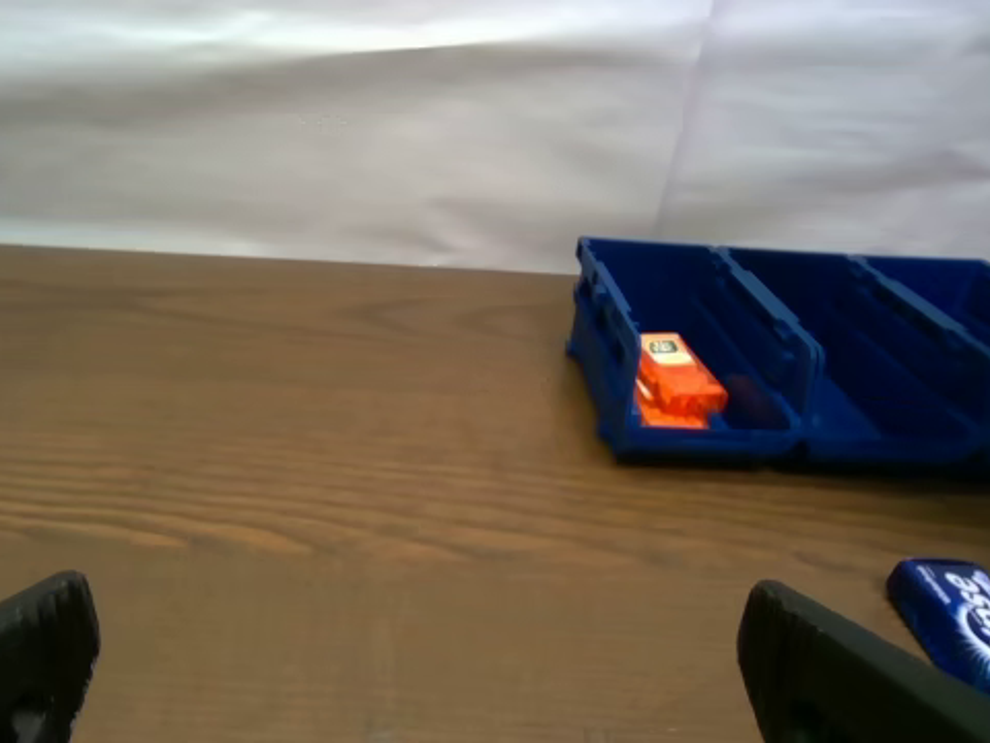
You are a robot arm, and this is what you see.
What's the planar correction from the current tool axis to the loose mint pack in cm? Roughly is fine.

Right 23cm, down 14cm

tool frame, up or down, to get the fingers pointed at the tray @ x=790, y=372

Down

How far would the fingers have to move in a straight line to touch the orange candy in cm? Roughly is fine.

Roughly 33cm

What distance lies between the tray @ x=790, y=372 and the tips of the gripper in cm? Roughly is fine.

Roughly 34cm

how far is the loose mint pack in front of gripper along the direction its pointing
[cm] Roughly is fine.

Roughly 14cm

